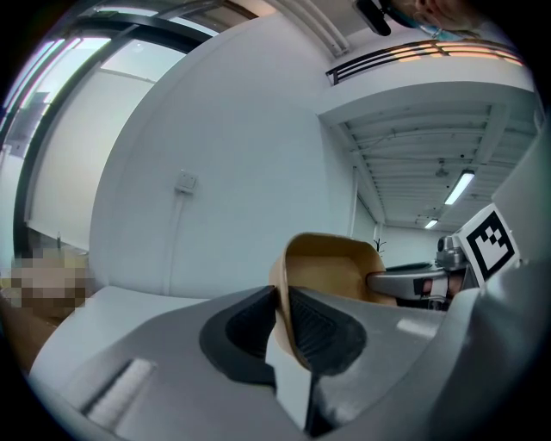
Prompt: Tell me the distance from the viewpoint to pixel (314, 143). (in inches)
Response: The depth is 41.0 inches.

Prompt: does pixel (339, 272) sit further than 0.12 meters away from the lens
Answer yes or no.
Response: yes

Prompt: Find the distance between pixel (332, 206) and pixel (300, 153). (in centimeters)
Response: Straight line: 67.3 centimeters.

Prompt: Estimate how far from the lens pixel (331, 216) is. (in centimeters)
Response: It's 130.8 centimeters away.

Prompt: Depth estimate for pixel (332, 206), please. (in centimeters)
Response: Approximately 132.2 centimeters.

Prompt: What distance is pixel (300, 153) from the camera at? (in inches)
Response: Estimated at 36.5 inches.

